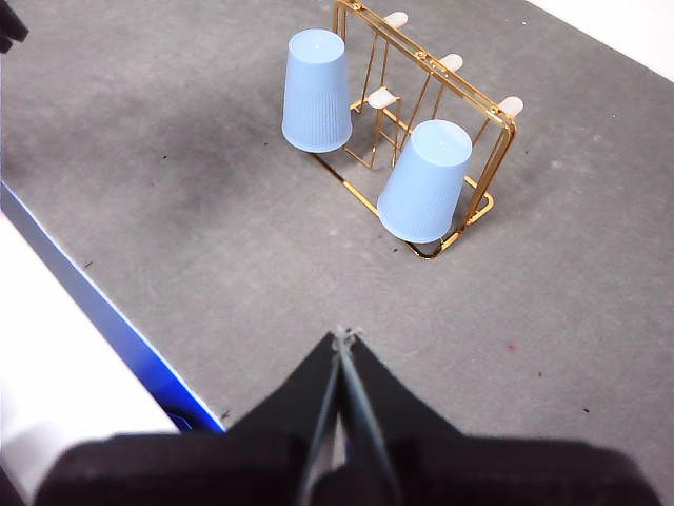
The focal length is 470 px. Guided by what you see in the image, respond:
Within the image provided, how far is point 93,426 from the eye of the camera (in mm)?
425

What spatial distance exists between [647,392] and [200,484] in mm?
543

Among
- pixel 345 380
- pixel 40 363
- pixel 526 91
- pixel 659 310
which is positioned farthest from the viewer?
pixel 526 91

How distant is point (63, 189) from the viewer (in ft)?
1.760

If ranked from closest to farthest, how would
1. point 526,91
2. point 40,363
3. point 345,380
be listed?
1. point 345,380
2. point 40,363
3. point 526,91

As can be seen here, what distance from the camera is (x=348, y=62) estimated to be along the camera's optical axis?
0.671 meters

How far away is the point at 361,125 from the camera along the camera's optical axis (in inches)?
24.36

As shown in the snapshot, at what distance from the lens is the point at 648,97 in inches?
26.96

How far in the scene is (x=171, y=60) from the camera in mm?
646

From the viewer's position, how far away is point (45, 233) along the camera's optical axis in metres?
0.509

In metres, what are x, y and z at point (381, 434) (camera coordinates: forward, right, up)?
(0.079, 0.006, -0.030)

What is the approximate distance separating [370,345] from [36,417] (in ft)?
1.016

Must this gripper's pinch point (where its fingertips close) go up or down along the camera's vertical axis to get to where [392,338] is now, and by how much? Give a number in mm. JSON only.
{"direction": "down", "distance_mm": 64}

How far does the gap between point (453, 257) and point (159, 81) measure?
17.37 inches

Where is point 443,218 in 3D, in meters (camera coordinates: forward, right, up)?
(0.479, 0.099, 0.033)

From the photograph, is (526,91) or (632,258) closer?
(632,258)

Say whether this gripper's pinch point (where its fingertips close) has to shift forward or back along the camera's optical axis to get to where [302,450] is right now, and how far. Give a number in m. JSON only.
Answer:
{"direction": "back", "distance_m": 0.064}

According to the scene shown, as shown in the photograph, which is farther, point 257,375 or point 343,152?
point 343,152

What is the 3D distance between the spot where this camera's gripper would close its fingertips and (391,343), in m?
0.359

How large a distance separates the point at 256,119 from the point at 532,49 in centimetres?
43.0

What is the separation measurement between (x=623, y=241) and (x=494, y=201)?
0.511 ft

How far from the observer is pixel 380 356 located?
476 millimetres

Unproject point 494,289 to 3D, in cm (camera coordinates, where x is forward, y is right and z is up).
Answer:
(52.1, 16.3, -4.1)

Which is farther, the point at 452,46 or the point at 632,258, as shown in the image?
the point at 452,46

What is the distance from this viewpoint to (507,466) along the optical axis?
0.179ft

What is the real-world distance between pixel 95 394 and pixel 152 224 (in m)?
0.185

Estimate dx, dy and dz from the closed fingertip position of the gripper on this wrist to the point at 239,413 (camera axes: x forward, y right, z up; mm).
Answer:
(305, -97, -124)
